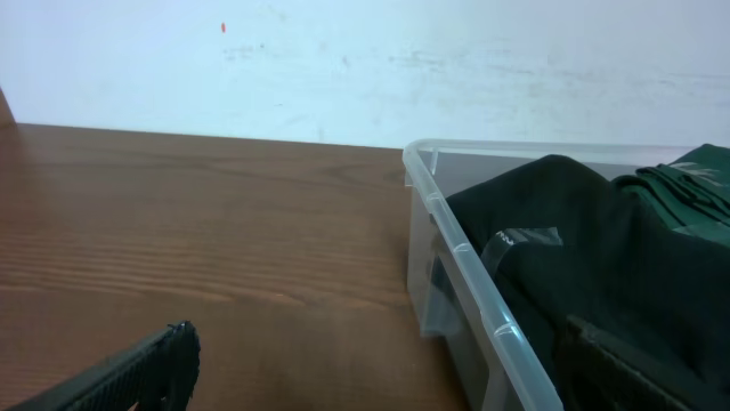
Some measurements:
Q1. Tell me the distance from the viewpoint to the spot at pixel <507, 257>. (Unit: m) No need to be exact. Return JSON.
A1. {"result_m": 0.18}

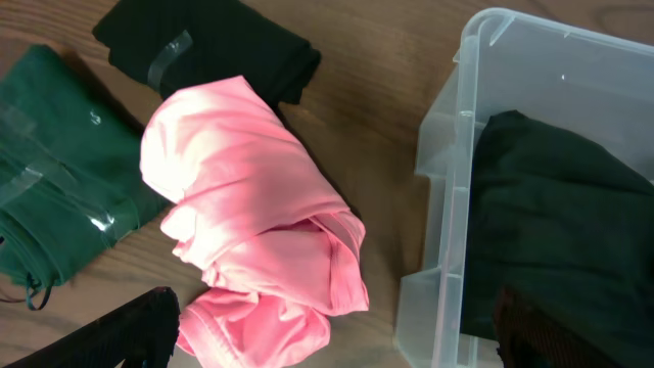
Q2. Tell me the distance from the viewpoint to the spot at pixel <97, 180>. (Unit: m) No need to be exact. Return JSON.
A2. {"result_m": 0.26}

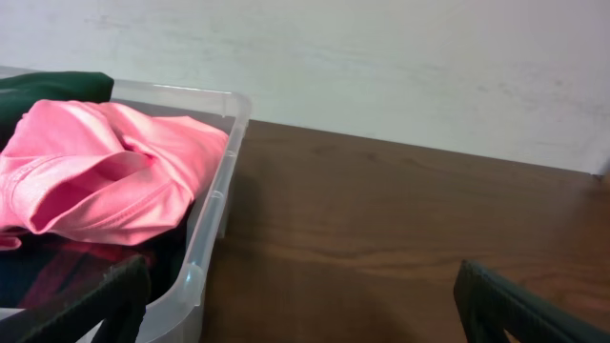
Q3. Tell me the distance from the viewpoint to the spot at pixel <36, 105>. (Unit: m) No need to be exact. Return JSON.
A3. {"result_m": 0.18}

